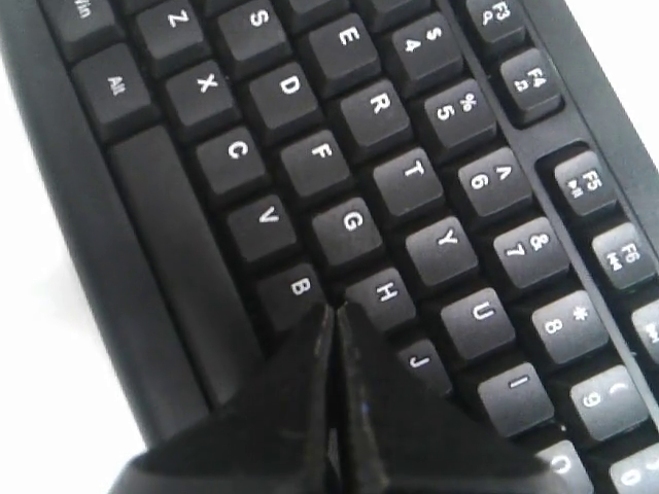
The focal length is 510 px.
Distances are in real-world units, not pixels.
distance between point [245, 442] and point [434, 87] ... 10.0 centimeters
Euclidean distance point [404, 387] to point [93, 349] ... 9.9 centimeters
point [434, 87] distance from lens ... 13.0 centimeters
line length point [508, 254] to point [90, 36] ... 12.0 centimeters
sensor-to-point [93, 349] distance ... 14.0 centimeters
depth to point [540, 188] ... 12.8 centimeters
